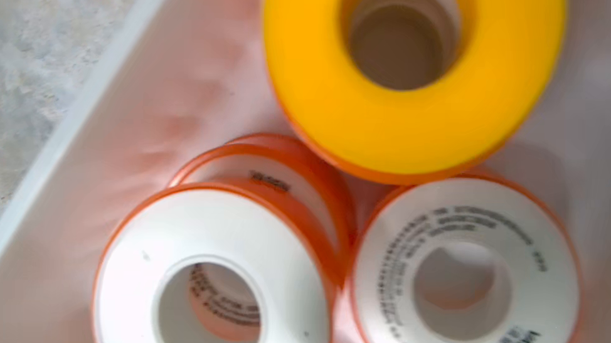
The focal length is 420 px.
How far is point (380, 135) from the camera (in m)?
0.09
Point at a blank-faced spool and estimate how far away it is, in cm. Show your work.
Pixel: (231, 223)
Opposite edges: (93, 302), (329, 322)
Size in the image = sqrt((329 - 93)**2 + (322 - 302)**2) = 237 px
Real size ~ 6.5 cm
Depth = focal length * real size / size in the image = 420 * 6.5 / 237 = 11.5 cm
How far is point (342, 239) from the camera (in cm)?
13.8
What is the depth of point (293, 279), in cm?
10.7
